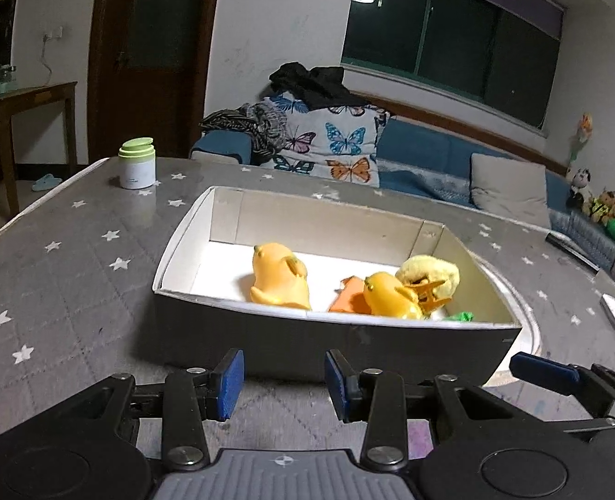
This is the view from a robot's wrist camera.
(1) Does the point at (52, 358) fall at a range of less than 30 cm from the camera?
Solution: yep
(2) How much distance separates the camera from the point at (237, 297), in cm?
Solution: 30.6
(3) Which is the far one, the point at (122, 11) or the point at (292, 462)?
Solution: point at (122, 11)
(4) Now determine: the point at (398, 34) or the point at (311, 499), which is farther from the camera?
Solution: point at (398, 34)
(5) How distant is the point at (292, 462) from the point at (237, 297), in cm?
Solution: 25.7
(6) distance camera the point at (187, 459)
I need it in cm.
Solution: 5.6
